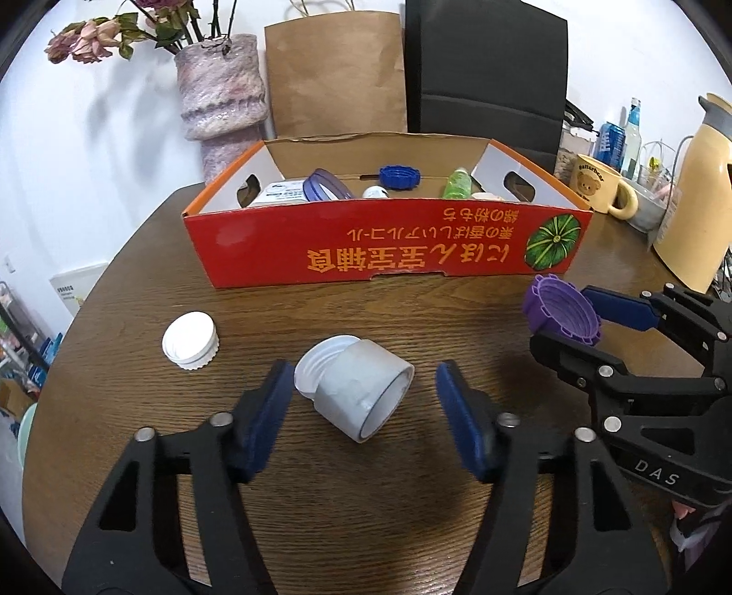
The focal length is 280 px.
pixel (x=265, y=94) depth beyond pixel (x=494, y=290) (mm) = 136
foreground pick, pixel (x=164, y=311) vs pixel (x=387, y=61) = pixel (x=164, y=311)
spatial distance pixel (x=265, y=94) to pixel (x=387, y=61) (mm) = 193
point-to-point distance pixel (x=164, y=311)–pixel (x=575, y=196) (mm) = 373
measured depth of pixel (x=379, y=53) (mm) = 293
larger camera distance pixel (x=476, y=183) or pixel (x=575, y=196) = pixel (x=476, y=183)
